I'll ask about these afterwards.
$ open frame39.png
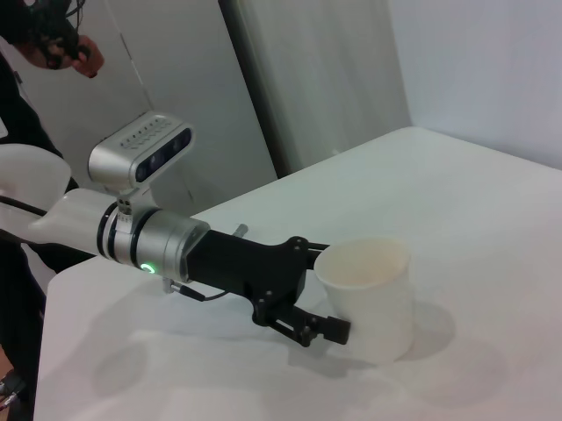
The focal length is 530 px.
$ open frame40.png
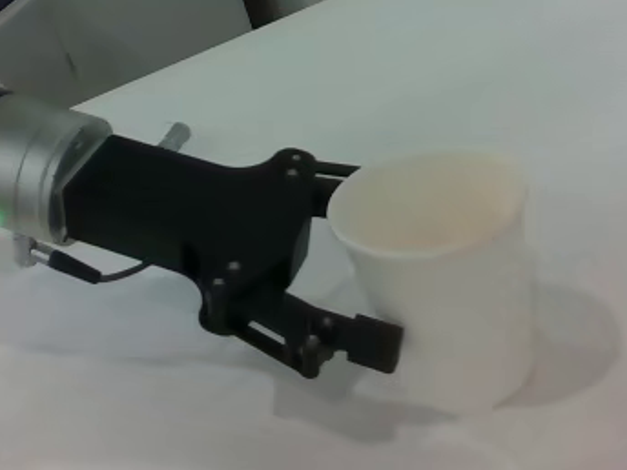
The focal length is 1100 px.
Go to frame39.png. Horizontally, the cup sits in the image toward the right.
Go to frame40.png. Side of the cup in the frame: right.
